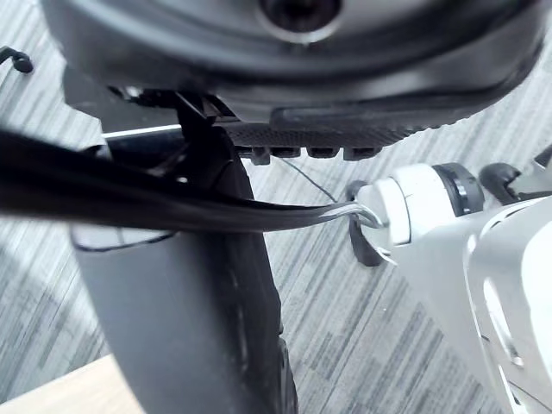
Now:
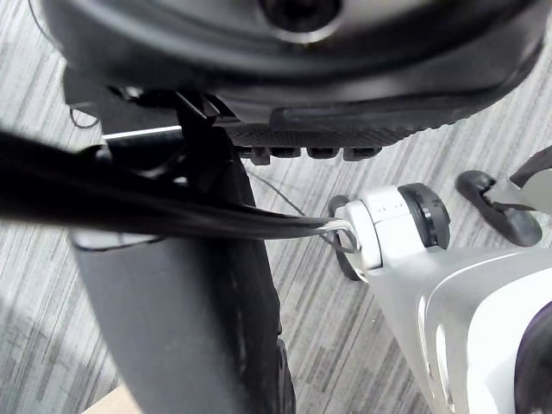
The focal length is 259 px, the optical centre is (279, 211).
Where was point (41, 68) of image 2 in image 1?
hidden
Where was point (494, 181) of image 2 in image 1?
[519, 173]
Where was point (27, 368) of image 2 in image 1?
[33, 333]
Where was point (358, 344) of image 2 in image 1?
[367, 333]
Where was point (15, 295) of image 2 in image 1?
[32, 259]
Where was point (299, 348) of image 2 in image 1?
[306, 331]
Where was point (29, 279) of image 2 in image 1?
[48, 245]
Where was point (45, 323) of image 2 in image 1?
[57, 289]
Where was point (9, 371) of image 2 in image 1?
[15, 335]
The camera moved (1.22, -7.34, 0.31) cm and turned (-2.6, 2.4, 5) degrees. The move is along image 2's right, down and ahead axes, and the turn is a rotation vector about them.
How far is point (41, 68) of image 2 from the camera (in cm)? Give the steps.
Match in image 1: hidden, so can't triangulate
Estimated depth ≈ 77.8 cm
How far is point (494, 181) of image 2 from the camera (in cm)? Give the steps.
Match in image 1: (519, 173)
Lens distortion: small
Corrected for the turn = (519, 173) rotated by (2.6, -2.4, -5) degrees = (497, 143)
Parallax in y = 143 − 181 = -38 px
Pixels from centre = 143 − 211 = -68 px
Depth = (focal length × move down − pixels from centre × move ahead) ÷ parallax = (259 × (-7.34) − (-68) × 0.31) ÷ (-38) = (-1901.06 − (-21.08)) ÷ (-38) = -1879.98 ÷ (-38) = 49.5 cm
